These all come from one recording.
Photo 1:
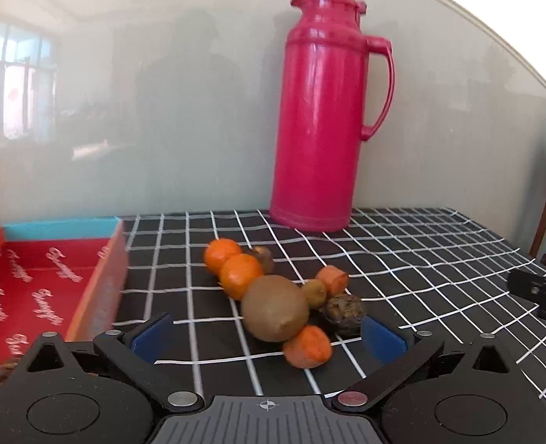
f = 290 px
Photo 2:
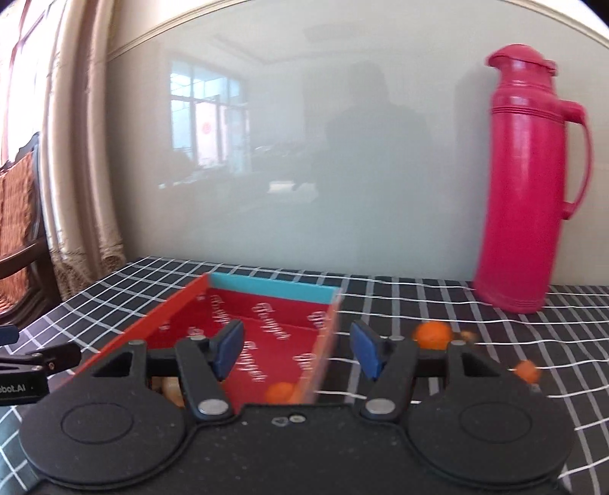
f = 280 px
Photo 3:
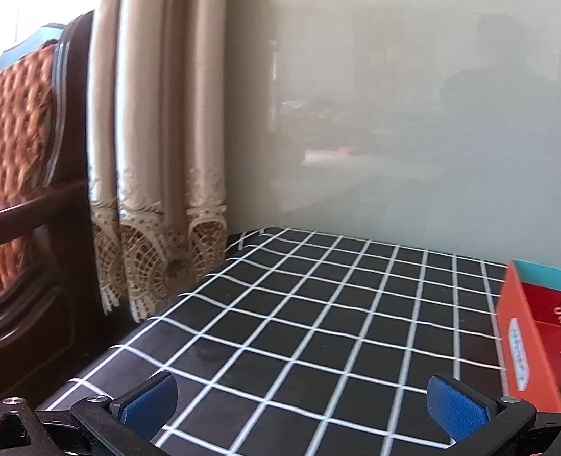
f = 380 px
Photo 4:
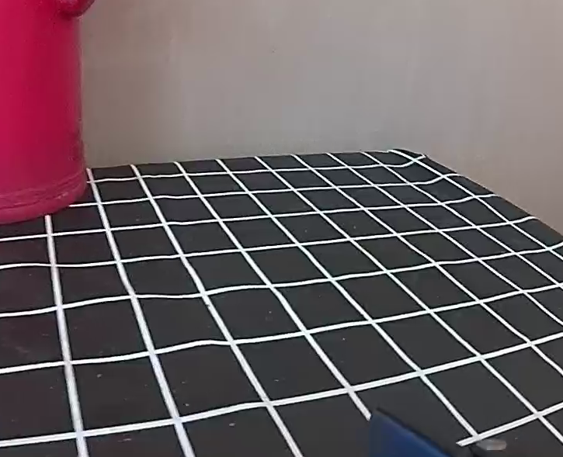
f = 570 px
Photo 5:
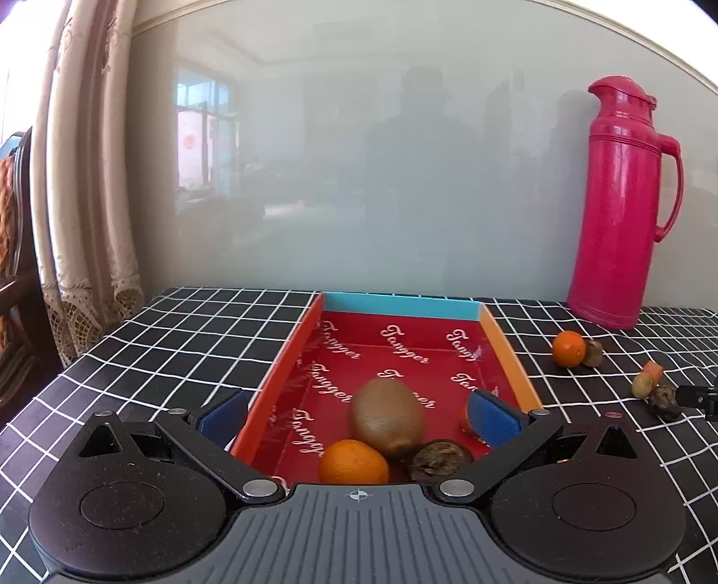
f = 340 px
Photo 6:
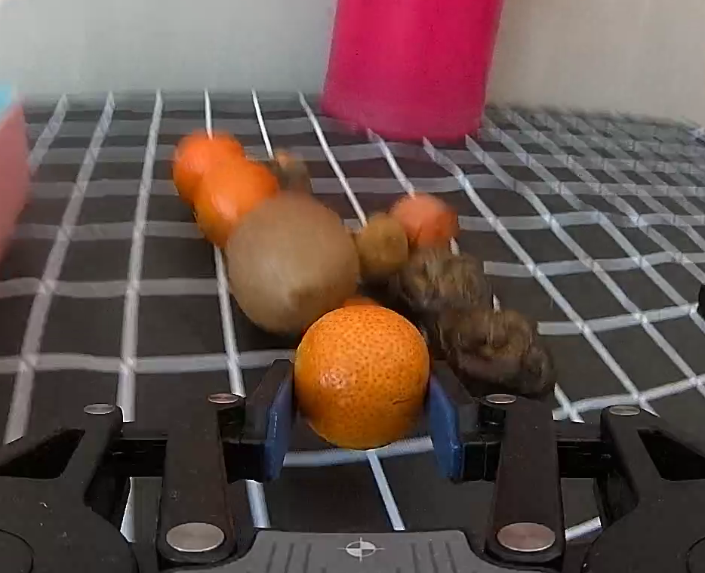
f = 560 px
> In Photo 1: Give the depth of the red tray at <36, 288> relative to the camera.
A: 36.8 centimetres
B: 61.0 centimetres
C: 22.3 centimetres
C
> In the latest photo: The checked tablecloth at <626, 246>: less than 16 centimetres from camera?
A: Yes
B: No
B
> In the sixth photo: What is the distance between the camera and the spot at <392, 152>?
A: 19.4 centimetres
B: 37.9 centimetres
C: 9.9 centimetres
B
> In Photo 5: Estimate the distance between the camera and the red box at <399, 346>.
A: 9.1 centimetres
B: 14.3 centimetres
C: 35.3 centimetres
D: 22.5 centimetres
C
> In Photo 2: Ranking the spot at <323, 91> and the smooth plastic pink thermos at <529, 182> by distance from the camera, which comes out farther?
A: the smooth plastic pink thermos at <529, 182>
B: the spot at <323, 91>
B
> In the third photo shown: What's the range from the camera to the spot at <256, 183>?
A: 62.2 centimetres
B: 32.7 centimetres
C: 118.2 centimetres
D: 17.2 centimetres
A
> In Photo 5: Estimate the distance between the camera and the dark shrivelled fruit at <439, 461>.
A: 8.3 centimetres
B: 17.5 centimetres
B
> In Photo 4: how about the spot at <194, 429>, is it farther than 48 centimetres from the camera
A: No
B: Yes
A
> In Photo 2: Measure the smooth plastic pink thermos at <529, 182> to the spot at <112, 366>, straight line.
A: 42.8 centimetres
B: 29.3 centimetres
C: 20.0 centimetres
A
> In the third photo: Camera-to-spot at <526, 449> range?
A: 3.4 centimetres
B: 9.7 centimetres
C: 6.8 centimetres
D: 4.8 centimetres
C
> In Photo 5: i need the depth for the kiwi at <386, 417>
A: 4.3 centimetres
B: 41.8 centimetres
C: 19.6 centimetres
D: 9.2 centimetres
C
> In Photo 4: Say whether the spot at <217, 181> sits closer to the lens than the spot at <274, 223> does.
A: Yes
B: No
B
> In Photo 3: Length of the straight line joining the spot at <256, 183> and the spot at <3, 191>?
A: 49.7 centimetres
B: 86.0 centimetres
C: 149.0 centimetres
A
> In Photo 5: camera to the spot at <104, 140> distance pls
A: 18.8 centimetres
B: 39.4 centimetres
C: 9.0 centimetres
B
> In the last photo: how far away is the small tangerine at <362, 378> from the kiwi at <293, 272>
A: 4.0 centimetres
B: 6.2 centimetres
B
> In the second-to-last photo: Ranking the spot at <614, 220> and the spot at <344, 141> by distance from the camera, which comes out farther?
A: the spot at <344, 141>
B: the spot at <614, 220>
A
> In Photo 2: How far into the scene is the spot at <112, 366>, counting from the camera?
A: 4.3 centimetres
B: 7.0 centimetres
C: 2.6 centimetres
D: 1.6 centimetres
B
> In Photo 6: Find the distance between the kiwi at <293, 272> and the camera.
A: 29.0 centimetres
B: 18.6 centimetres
B
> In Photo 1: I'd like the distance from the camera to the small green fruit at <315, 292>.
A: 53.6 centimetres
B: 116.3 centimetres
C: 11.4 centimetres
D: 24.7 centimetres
D
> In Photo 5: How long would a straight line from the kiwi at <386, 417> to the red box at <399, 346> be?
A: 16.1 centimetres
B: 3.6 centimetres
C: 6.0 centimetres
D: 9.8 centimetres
A
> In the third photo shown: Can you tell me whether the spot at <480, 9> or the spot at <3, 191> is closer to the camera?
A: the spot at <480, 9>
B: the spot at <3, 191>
A
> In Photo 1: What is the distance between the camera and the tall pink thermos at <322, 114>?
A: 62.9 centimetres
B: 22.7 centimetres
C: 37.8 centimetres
C
